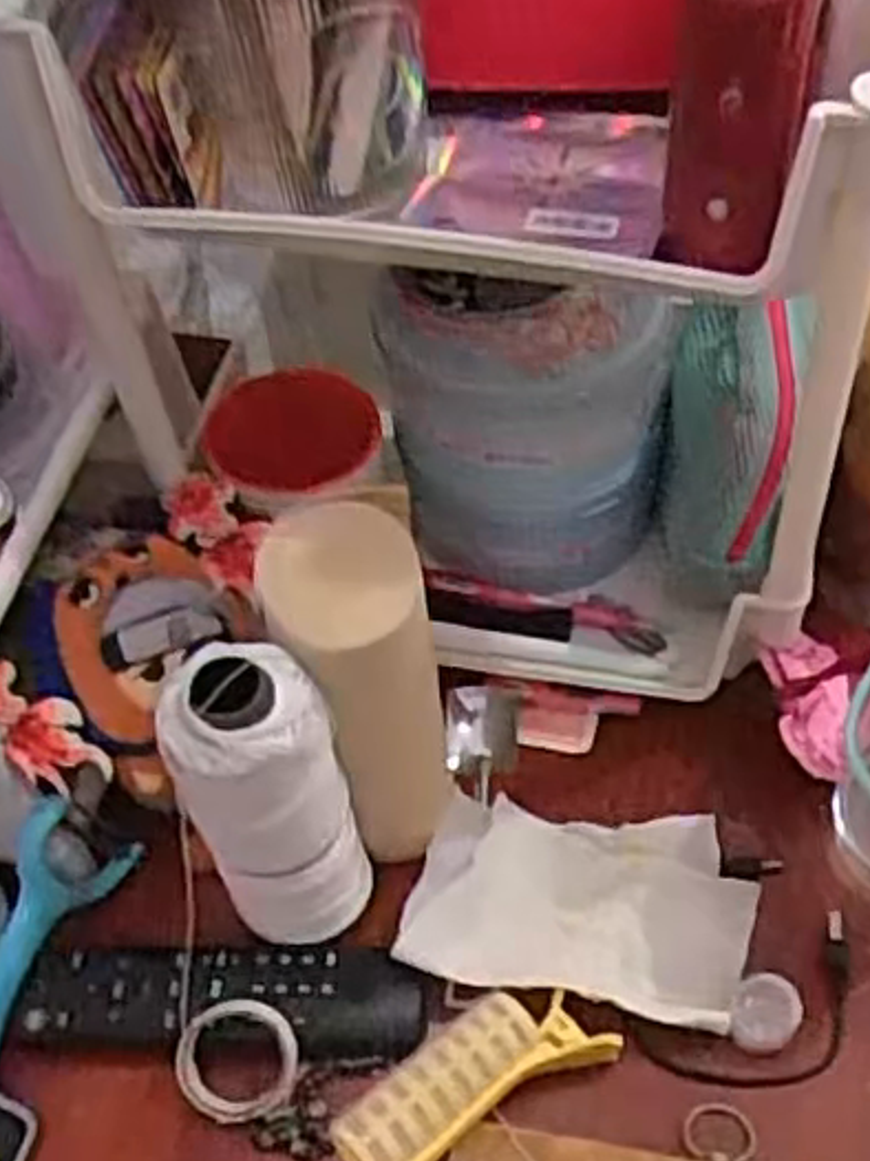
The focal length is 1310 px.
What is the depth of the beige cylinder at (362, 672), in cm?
53.1
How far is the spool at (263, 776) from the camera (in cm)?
50.0
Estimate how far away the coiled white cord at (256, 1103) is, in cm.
52.4
